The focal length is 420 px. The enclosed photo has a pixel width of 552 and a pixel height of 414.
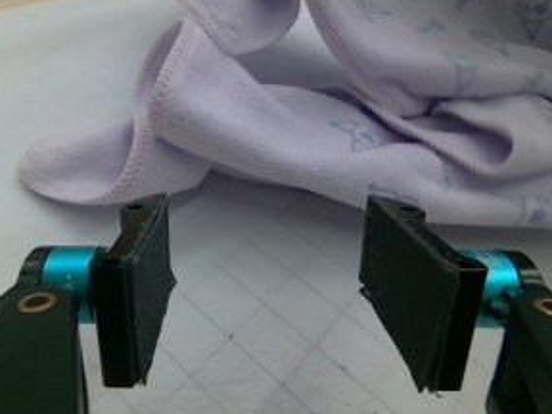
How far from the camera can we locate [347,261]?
183mm

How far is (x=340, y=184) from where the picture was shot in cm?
17.2

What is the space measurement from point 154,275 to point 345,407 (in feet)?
0.29

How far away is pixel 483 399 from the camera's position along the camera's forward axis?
15.2 cm

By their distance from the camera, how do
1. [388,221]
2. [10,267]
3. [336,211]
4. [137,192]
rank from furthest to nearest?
[336,211]
[137,192]
[10,267]
[388,221]

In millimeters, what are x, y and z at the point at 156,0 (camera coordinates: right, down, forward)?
(-101, -174, 341)

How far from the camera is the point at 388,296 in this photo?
0.307 feet

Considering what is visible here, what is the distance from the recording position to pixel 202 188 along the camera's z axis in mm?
195

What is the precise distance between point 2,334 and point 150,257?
30 mm

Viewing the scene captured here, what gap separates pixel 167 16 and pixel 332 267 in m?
0.25

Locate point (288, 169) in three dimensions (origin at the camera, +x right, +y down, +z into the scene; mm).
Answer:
(4, -15, 168)

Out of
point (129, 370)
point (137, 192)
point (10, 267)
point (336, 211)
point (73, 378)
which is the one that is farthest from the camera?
point (336, 211)

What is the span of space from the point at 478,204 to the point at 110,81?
0.21m

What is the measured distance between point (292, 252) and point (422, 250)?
0.10m

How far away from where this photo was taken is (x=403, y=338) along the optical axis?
0.286 feet

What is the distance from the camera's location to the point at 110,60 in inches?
10.19

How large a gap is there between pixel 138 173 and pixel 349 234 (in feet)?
0.32

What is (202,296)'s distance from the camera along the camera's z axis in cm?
15.5

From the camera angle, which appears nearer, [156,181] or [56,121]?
[156,181]

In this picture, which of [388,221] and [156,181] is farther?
[156,181]

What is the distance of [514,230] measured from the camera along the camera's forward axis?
0.728 feet

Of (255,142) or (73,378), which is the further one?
(255,142)

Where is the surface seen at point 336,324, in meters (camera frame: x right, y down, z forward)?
(0.022, 0.044, 0.160)
